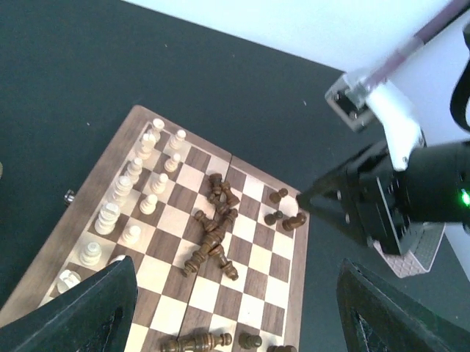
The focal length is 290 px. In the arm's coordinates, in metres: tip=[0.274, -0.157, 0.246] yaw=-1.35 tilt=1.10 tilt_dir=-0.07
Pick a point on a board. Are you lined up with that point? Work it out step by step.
Board: at (260, 303)
Spot straight below the gripper: (115, 330)
Offset right in the image ~ 0.147 m
Offset up in the image ~ 0.033 m
Image right, in the arm's axes = (cos(yaw), sin(yaw)) = (cos(-1.35), sin(-1.35)) = (0.219, -0.976)
Image up, in the arm's axes = (-sin(yaw), cos(yaw)) = (0.976, 0.219)
Move = offset right * image right + offset up * image up = 0.147 * (0.219, -0.976) + 0.033 * (0.976, 0.219) = (0.064, -0.136) m
Target = tip + move = (0.274, -0.157) + (0.064, -0.136) = (0.338, -0.293) m
Distance to move = sqrt(0.064**2 + (-0.136)**2) = 0.150 m
Lined up (within 0.02 m)? 0.150 >= 0.02, so no
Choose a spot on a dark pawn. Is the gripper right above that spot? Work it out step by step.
Dark pawn: at (248, 341)
Spot straight below the gripper: (115, 330)
Offset right in the image ~ 0.123 m
Offset up in the image ~ -0.006 m
Image right, in the arm's axes = (cos(yaw), sin(yaw)) = (cos(-1.35), sin(-1.35)) = (0.219, -0.976)
Image up, in the arm's axes = (-sin(yaw), cos(yaw)) = (0.976, 0.219)
Move = offset right * image right + offset up * image up = 0.123 * (0.219, -0.976) + (-0.006) * (0.976, 0.219) = (0.021, -0.121) m
Target = tip + move = (0.274, -0.157) + (0.021, -0.121) = (0.295, -0.278) m
Distance to move = sqrt(0.021**2 + (-0.121)**2) = 0.123 m
Lined up (within 0.02 m)? 0.123 >= 0.02, so no
